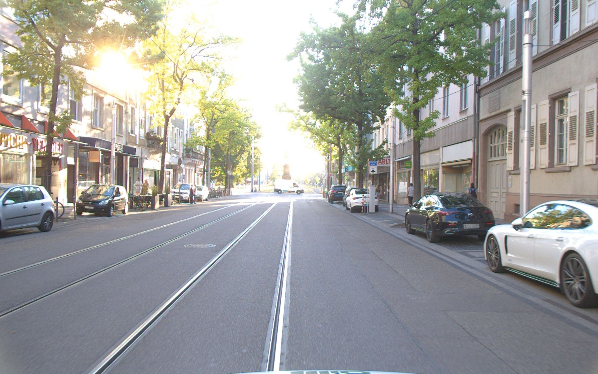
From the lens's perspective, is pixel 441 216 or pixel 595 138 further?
pixel 595 138

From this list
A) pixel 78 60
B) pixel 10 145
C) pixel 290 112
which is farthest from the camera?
pixel 290 112

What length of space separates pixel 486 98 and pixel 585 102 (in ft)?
27.4

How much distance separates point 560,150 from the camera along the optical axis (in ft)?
59.5

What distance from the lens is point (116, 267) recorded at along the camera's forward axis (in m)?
9.10

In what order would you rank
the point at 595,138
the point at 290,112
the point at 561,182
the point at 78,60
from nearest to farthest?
1. the point at 595,138
2. the point at 561,182
3. the point at 78,60
4. the point at 290,112

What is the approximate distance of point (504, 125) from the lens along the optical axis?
75.7 feet

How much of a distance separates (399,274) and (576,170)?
1055cm

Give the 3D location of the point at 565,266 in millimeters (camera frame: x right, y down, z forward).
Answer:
(3817, 1152, 7342)

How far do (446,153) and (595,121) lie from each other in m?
15.1

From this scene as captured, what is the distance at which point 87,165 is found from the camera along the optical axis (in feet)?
112

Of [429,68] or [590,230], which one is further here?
[429,68]

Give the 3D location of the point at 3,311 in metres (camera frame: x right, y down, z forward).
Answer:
(-3.56, 1.44, 5.96)

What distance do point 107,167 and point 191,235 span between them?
83.9ft

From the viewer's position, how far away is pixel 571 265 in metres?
7.13

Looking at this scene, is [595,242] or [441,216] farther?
[441,216]

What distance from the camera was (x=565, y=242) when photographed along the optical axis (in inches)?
289

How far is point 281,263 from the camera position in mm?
9994

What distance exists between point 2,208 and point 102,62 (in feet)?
25.3

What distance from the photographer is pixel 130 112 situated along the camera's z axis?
139 feet

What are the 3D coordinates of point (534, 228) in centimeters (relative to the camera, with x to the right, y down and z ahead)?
(388, 71, 845)

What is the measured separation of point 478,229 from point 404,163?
104ft

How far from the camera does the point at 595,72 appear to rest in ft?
51.1
